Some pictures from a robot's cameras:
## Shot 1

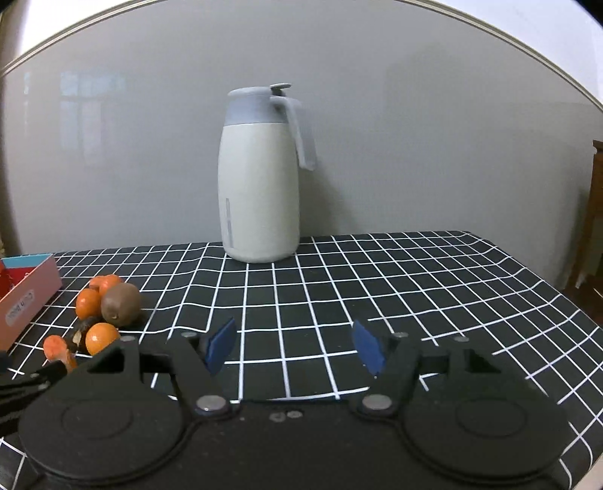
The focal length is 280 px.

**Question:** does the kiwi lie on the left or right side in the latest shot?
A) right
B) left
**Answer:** B

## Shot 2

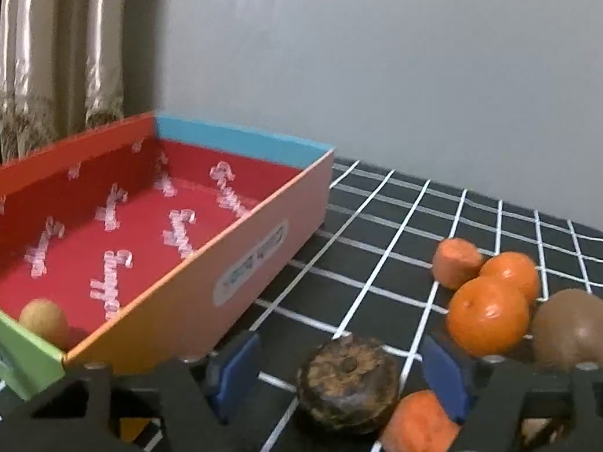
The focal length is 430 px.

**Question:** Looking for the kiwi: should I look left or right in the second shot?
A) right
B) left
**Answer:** A

